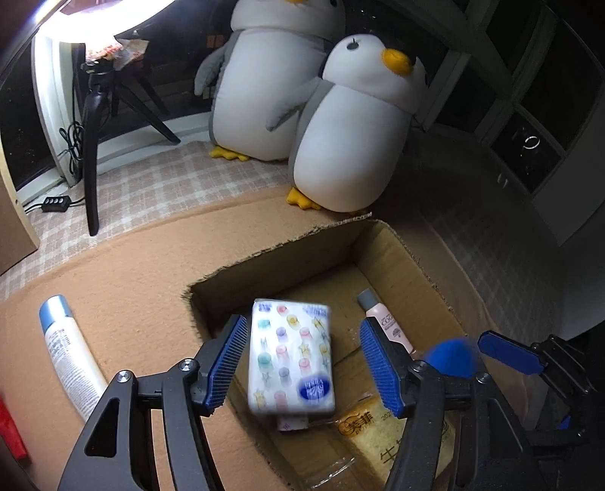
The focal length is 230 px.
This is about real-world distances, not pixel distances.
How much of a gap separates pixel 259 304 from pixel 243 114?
22.2 centimetres

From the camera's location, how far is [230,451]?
0.124 m

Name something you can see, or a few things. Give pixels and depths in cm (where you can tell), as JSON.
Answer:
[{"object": "pink bottle", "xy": [390, 325], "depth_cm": 18.3}, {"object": "open cardboard box", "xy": [284, 246], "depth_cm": 15.7}, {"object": "white tube", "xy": [72, 351]}, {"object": "tissue pack", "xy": [291, 359], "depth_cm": 13.3}, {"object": "black tripod", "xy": [93, 125]}]

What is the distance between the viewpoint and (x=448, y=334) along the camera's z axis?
166mm

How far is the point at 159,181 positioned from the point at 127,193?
4.8 cm

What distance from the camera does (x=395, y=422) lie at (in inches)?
4.97

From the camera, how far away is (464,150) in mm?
642

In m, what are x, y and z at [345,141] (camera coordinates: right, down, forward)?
(0.037, -0.103, 0.188)

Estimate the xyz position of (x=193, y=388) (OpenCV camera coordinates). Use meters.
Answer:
(-0.038, 0.045, 0.064)

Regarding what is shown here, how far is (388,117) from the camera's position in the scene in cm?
16.9

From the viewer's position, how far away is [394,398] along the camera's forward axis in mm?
65

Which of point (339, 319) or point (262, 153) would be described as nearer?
point (339, 319)

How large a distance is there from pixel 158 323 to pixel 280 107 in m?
0.227

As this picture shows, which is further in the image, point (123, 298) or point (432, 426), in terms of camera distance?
point (123, 298)

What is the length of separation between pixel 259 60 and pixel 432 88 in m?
0.607

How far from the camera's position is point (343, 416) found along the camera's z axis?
134mm

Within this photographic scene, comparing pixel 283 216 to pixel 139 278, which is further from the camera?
pixel 283 216

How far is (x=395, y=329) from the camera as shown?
18.2 centimetres
